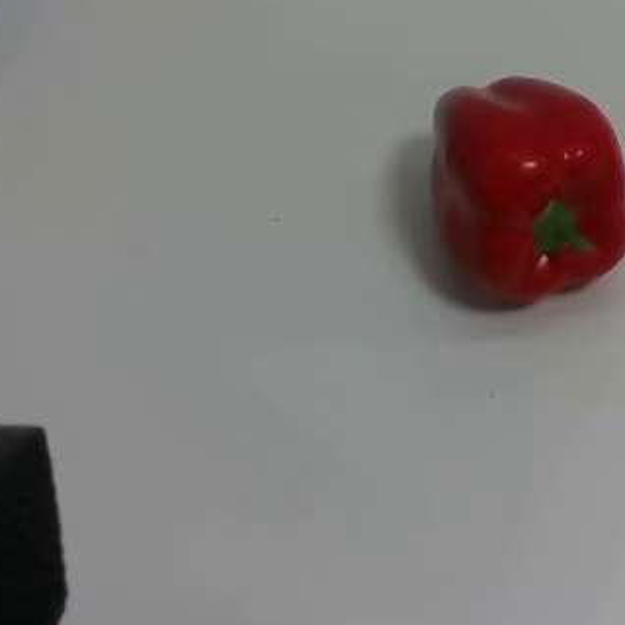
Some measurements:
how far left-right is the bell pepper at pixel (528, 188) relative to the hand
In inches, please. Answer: 0.7 in to the right
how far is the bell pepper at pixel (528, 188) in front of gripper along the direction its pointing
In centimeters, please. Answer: 29.2 cm
